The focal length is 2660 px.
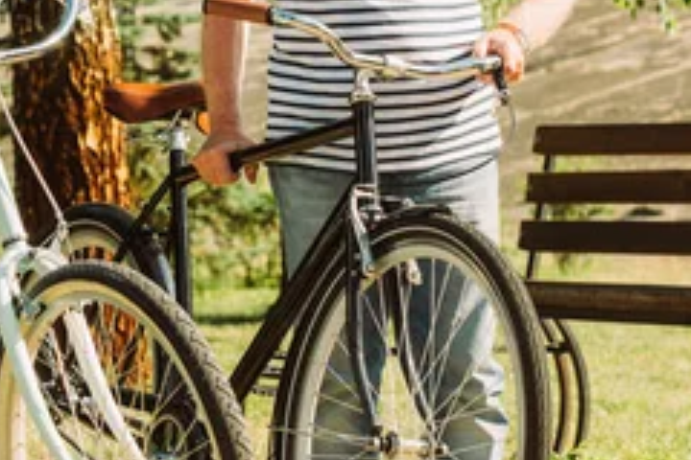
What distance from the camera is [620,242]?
9105mm

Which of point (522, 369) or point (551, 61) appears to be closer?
point (522, 369)

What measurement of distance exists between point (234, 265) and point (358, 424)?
15.8 metres

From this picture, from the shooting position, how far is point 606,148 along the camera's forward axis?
980cm

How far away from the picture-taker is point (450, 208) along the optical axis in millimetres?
5175

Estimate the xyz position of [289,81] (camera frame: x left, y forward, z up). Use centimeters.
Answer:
(12, 569, 32)

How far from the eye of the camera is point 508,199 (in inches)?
1123

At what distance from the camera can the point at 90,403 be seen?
5000 mm

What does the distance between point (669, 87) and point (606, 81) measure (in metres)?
1.24

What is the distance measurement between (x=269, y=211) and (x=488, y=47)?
42.6ft

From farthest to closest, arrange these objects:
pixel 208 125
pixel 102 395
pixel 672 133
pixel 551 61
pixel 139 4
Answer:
1. pixel 551 61
2. pixel 139 4
3. pixel 672 133
4. pixel 208 125
5. pixel 102 395

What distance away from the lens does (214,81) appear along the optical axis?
5.83 metres

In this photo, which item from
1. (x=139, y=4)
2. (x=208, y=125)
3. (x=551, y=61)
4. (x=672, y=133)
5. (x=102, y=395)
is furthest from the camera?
(x=551, y=61)

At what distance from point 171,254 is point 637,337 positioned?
1286 centimetres

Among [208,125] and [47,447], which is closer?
[47,447]

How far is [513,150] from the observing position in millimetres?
32319

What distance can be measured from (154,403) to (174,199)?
1161 millimetres

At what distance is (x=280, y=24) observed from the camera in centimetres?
531

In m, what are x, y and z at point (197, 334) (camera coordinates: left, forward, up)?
(0.26, 4.72, -0.19)

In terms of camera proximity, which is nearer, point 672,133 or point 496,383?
point 496,383

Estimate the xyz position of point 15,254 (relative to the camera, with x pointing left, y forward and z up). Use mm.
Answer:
(641, 5150, -48)

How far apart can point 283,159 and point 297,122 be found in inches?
3.4

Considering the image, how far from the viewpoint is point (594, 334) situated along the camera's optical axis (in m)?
18.7
